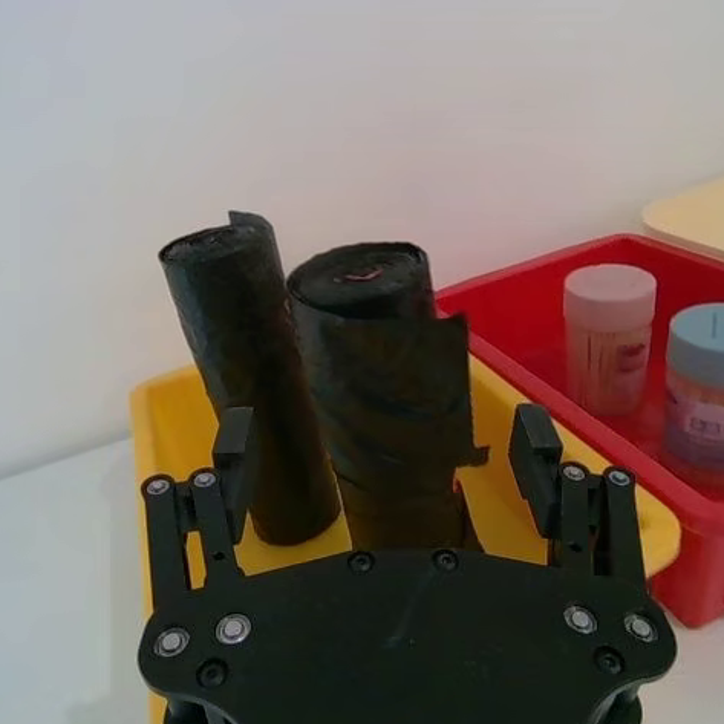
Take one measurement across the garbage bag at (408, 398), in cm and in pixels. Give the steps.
Actual size ~ 5.1 cm
Endpoints: (318, 420), (469, 384)
Size in the image = sqrt((469 - 318)**2 + (420 - 384)**2) = 155 px
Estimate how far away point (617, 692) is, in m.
0.093
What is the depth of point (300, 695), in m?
0.091
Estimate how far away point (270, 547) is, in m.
0.316
